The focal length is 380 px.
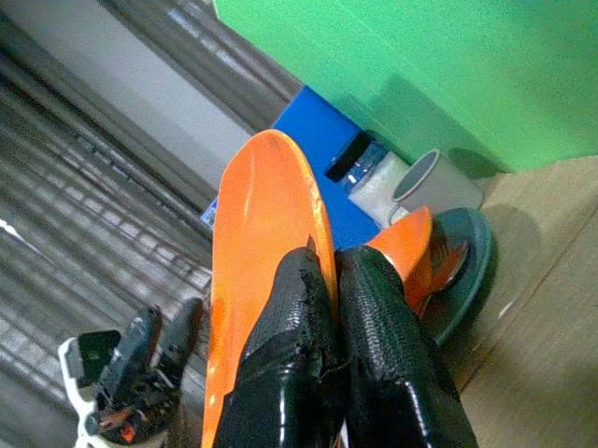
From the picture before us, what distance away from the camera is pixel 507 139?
1.283ft

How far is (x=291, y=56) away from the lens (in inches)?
22.87

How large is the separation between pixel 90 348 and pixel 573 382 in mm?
355

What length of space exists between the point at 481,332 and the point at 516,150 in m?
0.20

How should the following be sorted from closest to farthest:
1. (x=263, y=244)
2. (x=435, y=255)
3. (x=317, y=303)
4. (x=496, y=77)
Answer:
(x=317, y=303) < (x=263, y=244) < (x=496, y=77) < (x=435, y=255)

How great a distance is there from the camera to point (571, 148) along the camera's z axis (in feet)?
1.11

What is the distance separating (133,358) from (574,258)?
33.1 centimetres

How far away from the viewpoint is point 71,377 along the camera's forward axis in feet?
1.02

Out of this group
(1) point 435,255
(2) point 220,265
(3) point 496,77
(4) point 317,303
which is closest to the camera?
(4) point 317,303

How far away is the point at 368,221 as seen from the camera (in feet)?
2.37

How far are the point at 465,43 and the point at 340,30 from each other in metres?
0.16

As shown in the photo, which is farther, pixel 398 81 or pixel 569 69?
pixel 398 81

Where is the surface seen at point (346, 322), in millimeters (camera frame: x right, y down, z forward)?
(9, 19, 71)

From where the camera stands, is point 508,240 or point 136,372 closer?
point 136,372

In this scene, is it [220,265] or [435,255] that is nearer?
[220,265]

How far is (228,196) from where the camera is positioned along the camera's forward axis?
0.784 ft

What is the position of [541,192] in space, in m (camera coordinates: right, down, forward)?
(0.245, -0.029, 0.381)

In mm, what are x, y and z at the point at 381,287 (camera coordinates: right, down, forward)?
(16, 13, 73)

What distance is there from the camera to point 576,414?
0.689 ft

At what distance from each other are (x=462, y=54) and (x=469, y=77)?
27 millimetres

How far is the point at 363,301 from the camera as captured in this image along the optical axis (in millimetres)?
70

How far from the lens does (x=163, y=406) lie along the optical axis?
284mm

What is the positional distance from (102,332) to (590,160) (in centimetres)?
47.0
